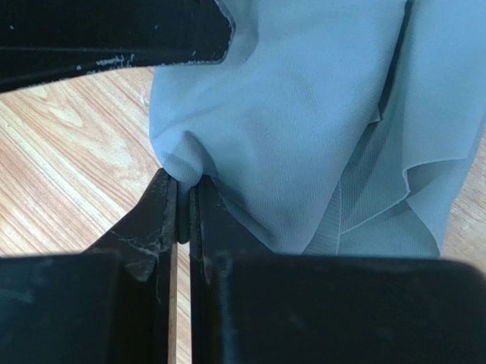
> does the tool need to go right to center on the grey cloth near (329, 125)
Yes
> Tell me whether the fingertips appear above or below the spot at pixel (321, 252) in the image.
Above
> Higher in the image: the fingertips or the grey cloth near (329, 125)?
The grey cloth near (329, 125)
